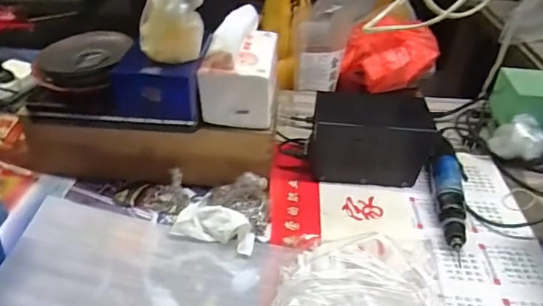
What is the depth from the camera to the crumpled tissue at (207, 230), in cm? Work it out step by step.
Edge pixels: (177, 215), (255, 238)
Actual span across the line of sight ≈ 9.8 cm
Span in pixels = √((255 - 177)² + (238 - 215)²) = 81 px
Focal length ≈ 450 px
Depth = focal length · actual span / span in pixels = 450 · 9.8 / 81 = 54.4 cm
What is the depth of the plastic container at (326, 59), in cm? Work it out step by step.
Edge pixels: (321, 19), (321, 91)
Actual span across the line of sight ≈ 13.7 cm
Span in pixels = 91 - 19 = 72 px
Depth = focal length · actual span / span in pixels = 450 · 13.7 / 72 = 85.6 cm
